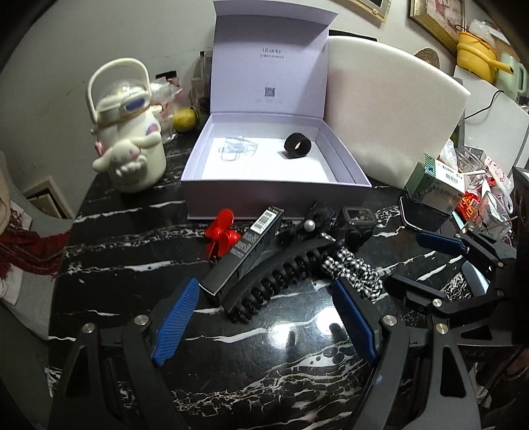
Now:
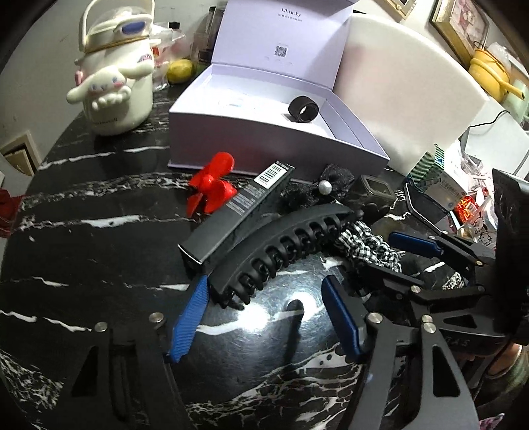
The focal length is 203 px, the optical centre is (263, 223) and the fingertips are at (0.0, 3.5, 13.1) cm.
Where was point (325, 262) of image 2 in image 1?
[315, 284]
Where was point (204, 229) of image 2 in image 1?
[216, 270]
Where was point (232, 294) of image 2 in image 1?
[239, 313]
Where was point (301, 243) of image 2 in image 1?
[289, 274]
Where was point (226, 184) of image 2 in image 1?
[232, 232]
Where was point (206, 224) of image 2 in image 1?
[217, 266]
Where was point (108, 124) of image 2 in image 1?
[131, 185]
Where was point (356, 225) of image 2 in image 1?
[339, 253]
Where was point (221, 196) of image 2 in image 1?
[228, 242]
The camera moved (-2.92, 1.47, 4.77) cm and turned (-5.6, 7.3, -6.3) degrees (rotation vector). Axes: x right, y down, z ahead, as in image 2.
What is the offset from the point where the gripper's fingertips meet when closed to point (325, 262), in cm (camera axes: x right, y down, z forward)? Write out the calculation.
Match in image 1: (315, 284)
Lens distortion: small
With the camera's turn undone = (315, 284) rotated by (5.6, -7.3, 6.3) degrees = (282, 266)
Parallax in x = 282 - 325 = -43 px
Pixels from centre = 282 - 263 = 19 px
Depth = (focal length * move right - pixels from centre * move ahead) / parallax = (203 * (-2.92) - 19 * 4.77) / (-43) = (-592.76 - 90.63) / (-43) = -683.39 / (-43) = 15.9 cm
Right of the camera: about 5.1 cm
Down from the camera: about 3.2 cm
From the fingertips = (right, down, depth) - fingertips = (5.1, 3.2, 15.9) - (0.0, 3.5, 13.1) = (5.1, -0.3, 2.8) cm
If I closed now, would that point be between the fingertips? no
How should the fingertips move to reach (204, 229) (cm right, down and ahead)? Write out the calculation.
Match in image 1: (216, 270)
Lens distortion: small
With the camera's turn undone = (216, 270) rotated by (5.6, -7.3, 6.3) degrees = (185, 244)
Parallax in x = 185 - 204 = -19 px
Pixels from centre = 185 - 263 = -78 px
Depth = (focal length * move right - pixels from centre * move ahead) / parallax = (203 * (-2.92) - (-78) * 4.77) / (-19) = (-592.76 - (-372.06)) / (-19) = -220.7 / (-19) = 11.6 cm
Right of the camera = (x - centre x) * depth / focal length = (204 - 263) * 11.6 / 203 = -3.4 cm
Down from the camera = (y - centre y) * depth / focal length = (229 - 223) * 11.6 / 203 = 0.3 cm
From the fingertips = (right, down, depth) - fingertips = (-3.4, 0.3, 11.6) - (0.0, 3.5, 13.1) = (-3.4, -3.2, -1.5) cm
If I closed now, would that point be between the fingertips? no
